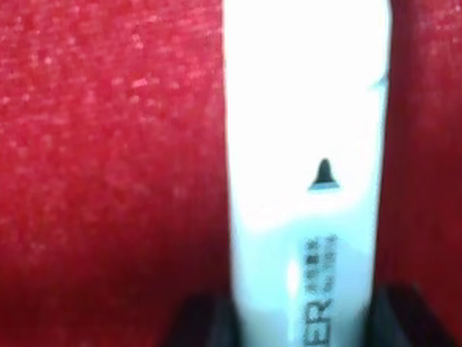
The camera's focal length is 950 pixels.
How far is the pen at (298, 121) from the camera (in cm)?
9.7
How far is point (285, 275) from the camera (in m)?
0.101
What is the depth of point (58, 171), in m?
0.112
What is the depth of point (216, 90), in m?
0.108
